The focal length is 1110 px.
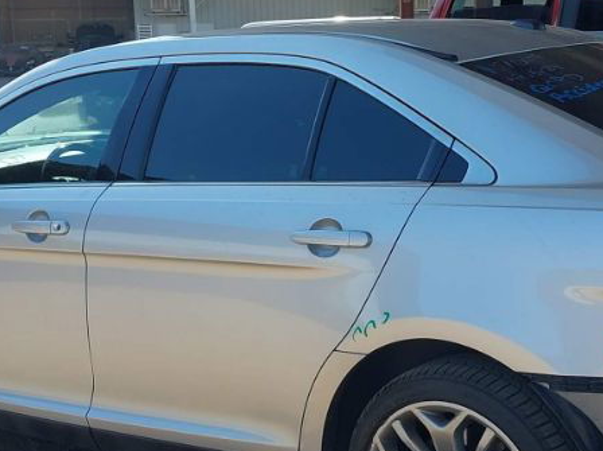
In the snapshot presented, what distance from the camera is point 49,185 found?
13.7 feet

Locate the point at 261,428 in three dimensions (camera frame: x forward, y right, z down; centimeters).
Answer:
(353, -13, 65)

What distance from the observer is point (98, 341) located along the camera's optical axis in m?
3.91

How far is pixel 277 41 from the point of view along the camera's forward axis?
3.75 meters

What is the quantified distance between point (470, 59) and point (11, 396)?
2144 mm

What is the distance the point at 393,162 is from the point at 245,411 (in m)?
0.94

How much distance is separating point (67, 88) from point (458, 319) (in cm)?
198

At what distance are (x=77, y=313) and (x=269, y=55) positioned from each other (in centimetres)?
113

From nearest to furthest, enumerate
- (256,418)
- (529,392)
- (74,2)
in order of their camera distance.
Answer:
1. (529,392)
2. (256,418)
3. (74,2)

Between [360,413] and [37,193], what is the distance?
5.02ft

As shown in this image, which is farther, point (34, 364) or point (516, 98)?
point (34, 364)

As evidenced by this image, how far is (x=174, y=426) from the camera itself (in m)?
3.74

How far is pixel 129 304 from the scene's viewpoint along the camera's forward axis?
378 centimetres

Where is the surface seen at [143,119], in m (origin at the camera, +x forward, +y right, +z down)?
(3.97, -0.55, -0.37)

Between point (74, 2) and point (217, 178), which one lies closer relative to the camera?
point (217, 178)

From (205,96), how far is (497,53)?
1.01 meters

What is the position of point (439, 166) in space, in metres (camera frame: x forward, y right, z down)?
(3.22, 0.40, -0.17)

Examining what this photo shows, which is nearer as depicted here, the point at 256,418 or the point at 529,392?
the point at 529,392

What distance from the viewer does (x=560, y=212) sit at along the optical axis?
2.92 meters

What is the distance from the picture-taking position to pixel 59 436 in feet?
13.5

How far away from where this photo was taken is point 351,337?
10.6 ft

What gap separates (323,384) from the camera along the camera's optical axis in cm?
334

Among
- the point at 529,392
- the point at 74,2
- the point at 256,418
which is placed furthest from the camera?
the point at 74,2
